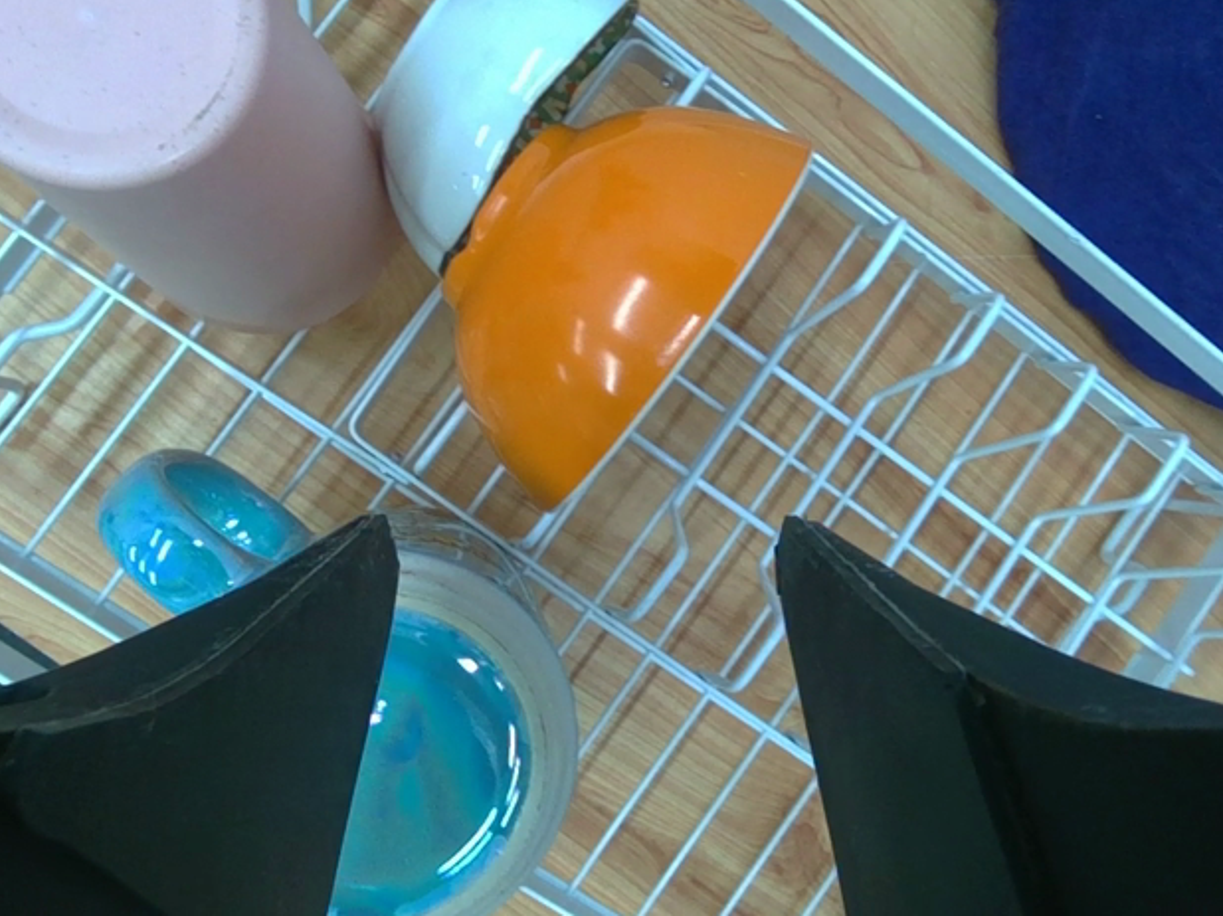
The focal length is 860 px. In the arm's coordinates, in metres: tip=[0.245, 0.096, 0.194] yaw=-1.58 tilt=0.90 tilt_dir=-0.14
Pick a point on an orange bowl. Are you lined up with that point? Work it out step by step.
Orange bowl: pixel (634, 208)
Going straight down, the gripper lands at: (550, 509)
Gap right in the image ≈ 0.015 m
Gap up in the image ≈ 0.066 m
Image right, in the arm's axes = (cos(yaw), sin(yaw)) = (cos(-1.58), sin(-1.58)) = (-0.009, -1.000)
Image up, in the arm's axes = (-sin(yaw), cos(yaw)) = (1.000, -0.009)
Move = gap right × image right + gap up × image up = 0.015 × (-0.009, -1.000) + 0.066 × (1.000, -0.009) = (0.066, -0.016) m
Goal = tip + move = (0.245, 0.096) + (0.066, -0.016) = (0.311, 0.080) m
Length of the move = √(0.066² + (-0.016)²) = 0.068 m
Lined up (within 0.02 m)? 0.068 ≥ 0.02, so no
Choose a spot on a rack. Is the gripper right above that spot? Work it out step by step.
Rack: pixel (1002, 519)
Going straight down, the gripper lands at: (550, 509)
Gap right in the image ≈ 0.205 m
Gap up in the image ≈ -0.017 m
Image right, in the arm's axes = (cos(yaw), sin(yaw)) = (cos(-1.58), sin(-1.58)) = (-0.009, -1.000)
Image up, in the arm's axes = (-sin(yaw), cos(yaw)) = (1.000, -0.009)
Move = gap right × image right + gap up × image up = 0.205 × (-0.009, -1.000) + (-0.017) × (1.000, -0.009) = (-0.019, -0.205) m
Goal = tip + move = (0.245, 0.096) + (-0.019, -0.205) = (0.226, -0.109) m
Length of the move = √((-0.019)² + (-0.205)²) = 0.206 m
Lined up (within 0.02 m)? 0.206 ≥ 0.02, so no
